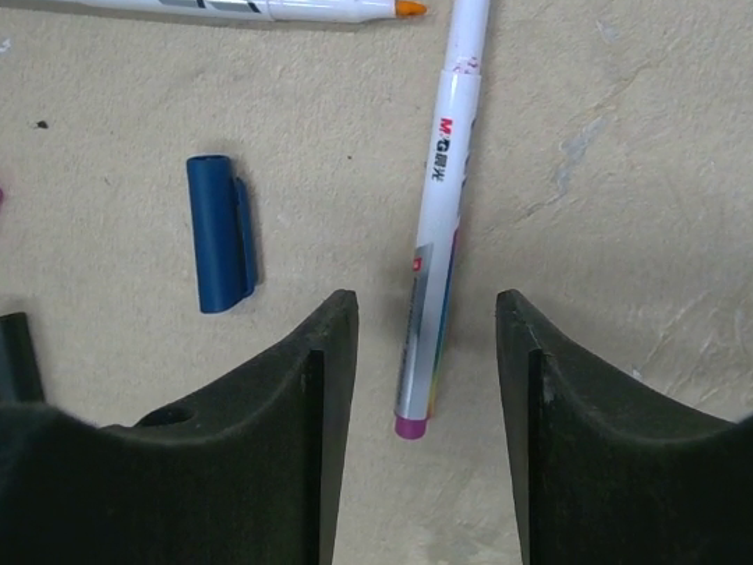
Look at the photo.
As the wrist camera sees it, which direction, left or right, brings the gripper toward contact with the dark blue pen cap seen at (222, 219)?
Answer:
left
Which half of a non-mirrored copy of this photo contains the dark blue pen cap seen at (222, 219), right or left?
Answer:
left
